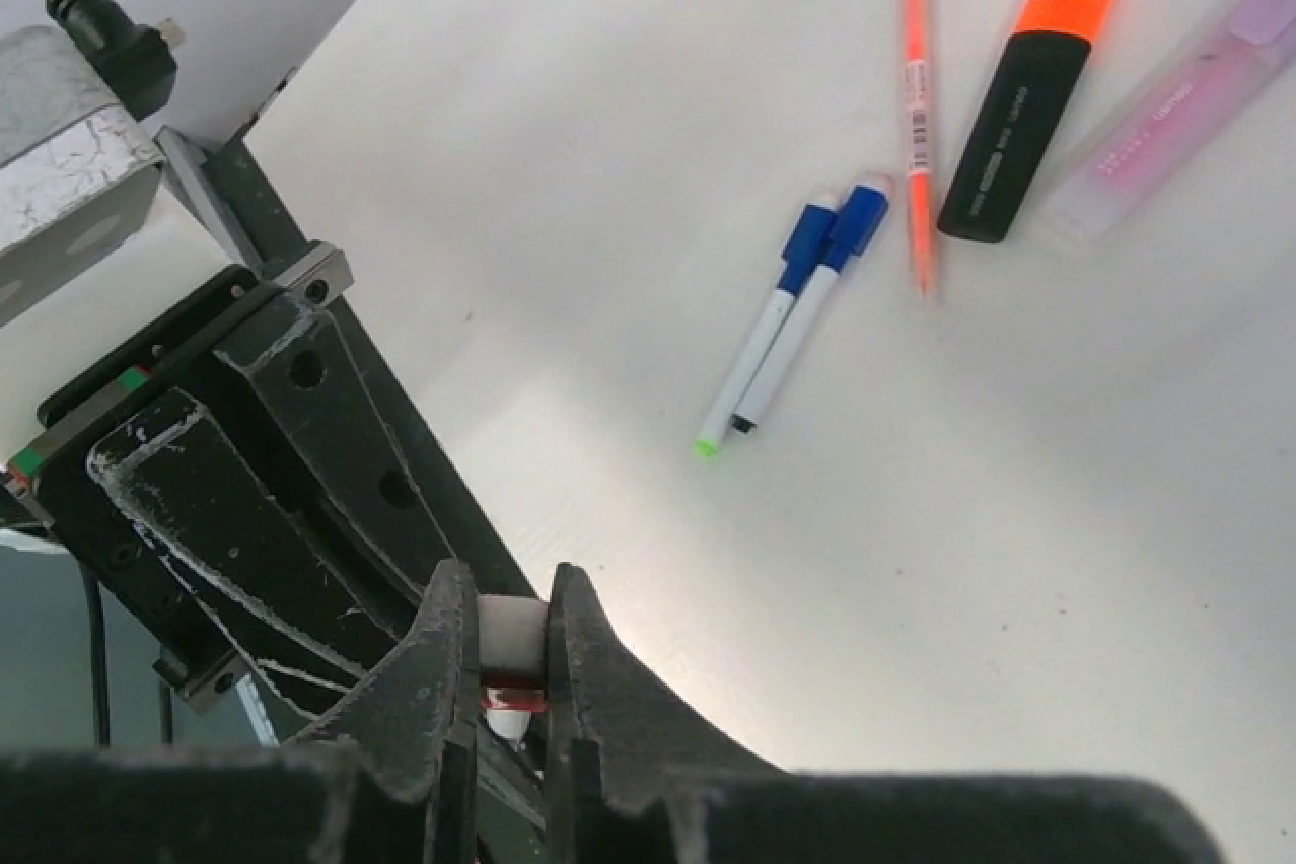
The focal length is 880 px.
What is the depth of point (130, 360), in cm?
16.4
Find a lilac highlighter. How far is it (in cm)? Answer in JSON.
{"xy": [1163, 140], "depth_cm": 28.3}
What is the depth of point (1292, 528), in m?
0.251
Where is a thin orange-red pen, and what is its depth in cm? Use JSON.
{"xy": [917, 86], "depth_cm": 32.6}
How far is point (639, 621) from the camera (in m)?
0.349
